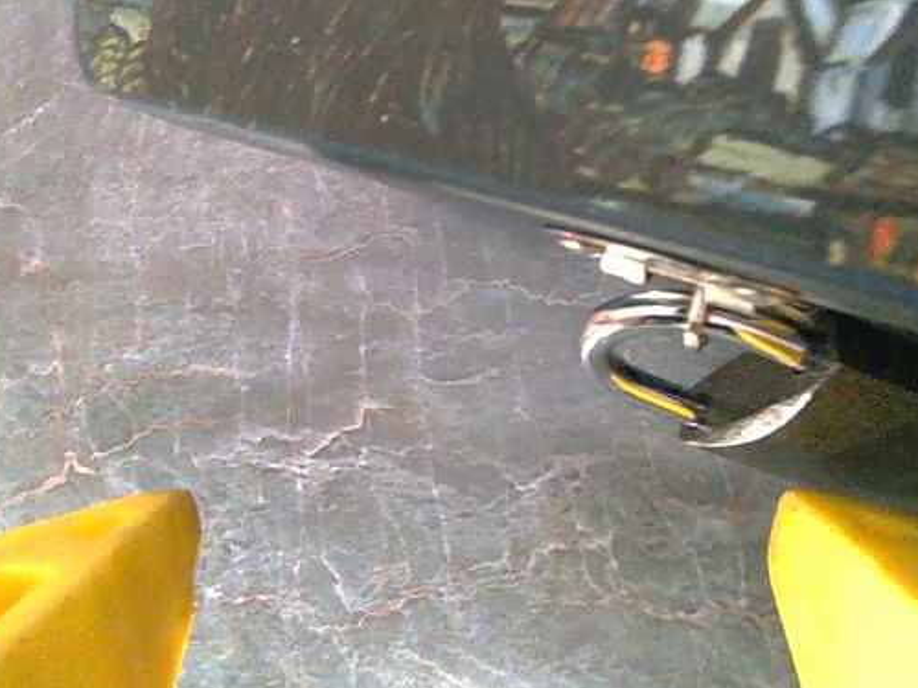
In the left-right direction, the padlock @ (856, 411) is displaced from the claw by 43 millimeters to the right.
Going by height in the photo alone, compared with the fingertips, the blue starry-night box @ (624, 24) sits higher.
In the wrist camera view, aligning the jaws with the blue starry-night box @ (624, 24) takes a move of 11 millimeters to the right and 64 millimeters up.
